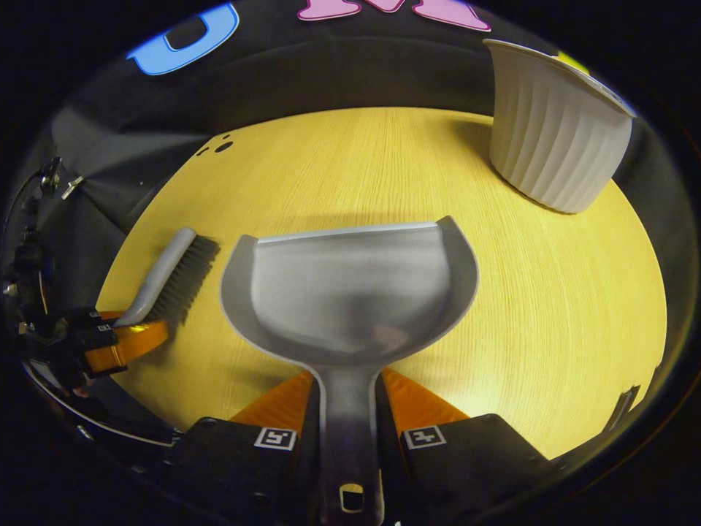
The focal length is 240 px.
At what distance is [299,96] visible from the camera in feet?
1.172

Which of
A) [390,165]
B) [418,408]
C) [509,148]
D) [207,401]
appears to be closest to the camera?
[418,408]

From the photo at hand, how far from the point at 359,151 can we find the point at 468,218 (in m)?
0.188

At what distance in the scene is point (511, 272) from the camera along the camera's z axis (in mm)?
183

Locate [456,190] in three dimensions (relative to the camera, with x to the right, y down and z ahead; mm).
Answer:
(125, -97, 243)

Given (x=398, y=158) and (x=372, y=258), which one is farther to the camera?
(x=398, y=158)

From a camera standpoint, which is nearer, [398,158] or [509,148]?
[509,148]

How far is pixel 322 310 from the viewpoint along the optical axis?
0.589 feet

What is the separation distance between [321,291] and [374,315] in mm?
49

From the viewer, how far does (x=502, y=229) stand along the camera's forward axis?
0.683 feet

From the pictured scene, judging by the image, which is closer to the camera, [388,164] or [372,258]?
[372,258]

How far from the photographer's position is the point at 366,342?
0.161 meters

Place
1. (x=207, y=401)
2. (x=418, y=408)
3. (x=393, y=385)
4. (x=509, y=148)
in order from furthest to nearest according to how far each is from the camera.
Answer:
(x=509, y=148) → (x=207, y=401) → (x=393, y=385) → (x=418, y=408)

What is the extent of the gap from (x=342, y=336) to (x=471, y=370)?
10.7 cm

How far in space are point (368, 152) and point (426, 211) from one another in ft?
0.479

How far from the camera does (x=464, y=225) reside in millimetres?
218

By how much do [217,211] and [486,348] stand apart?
364 millimetres

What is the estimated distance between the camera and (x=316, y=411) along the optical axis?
8.9 cm

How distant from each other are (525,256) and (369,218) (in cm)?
17.1

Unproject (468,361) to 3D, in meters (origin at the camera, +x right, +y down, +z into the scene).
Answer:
(0.093, 0.087, 0.151)

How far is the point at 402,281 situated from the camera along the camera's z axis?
183 mm

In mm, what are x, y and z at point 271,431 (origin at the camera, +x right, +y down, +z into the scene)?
(-29, 72, 63)

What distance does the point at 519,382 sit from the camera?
13.1 cm
